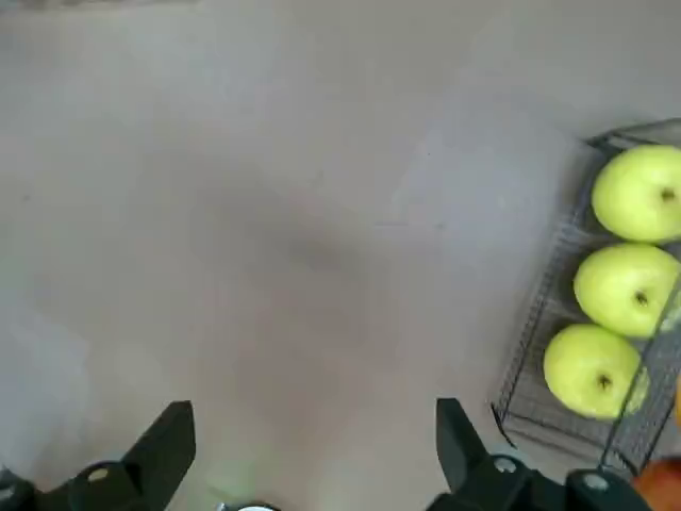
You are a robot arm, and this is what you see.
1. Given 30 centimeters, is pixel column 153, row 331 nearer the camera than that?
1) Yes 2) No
2
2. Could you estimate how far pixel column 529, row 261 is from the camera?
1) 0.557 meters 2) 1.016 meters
1
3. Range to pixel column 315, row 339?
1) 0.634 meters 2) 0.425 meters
1
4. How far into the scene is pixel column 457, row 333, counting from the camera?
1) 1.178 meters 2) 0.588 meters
2
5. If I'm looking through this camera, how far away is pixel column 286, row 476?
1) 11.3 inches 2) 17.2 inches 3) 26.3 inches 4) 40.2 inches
3
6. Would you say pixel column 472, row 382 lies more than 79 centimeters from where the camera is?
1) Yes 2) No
2
